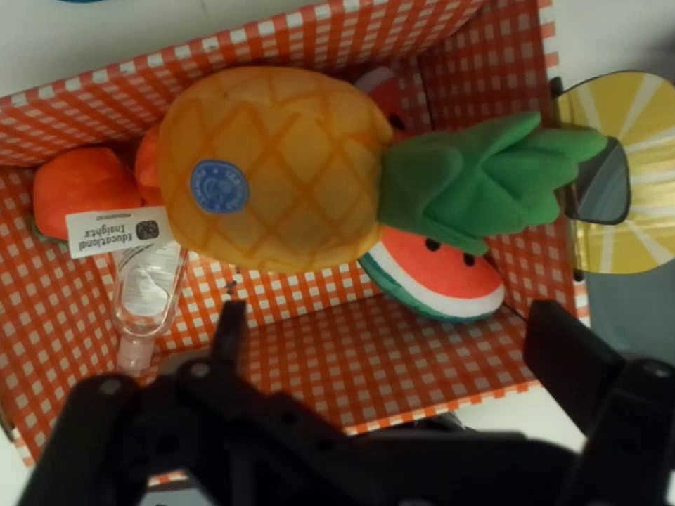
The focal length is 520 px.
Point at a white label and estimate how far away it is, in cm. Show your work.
Location: (103, 230)
Endpoints: (115, 210), (122, 249)
Apparent span = √((122 - 115)² + (249 - 210)²) = 40 px
Physical span ≈ 1.8 cm
Distance from the camera = focal length × physical span / apparent span = 520 × 1.8 / 40 = 23.4 cm
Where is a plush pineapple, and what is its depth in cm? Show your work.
Location: (288, 176)
Endpoints: (156, 146), (550, 220)
Apparent span = √((550 - 156)² + (220 - 146)²) = 401 px
Physical span ≈ 14.9 cm
Distance from the camera = focal length × physical span / apparent span = 520 × 14.9 / 401 = 19.3 cm
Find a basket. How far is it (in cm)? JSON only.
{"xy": [382, 366], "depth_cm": 24.9}
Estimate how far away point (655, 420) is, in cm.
9.1
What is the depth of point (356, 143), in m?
0.18
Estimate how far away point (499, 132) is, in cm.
17.7
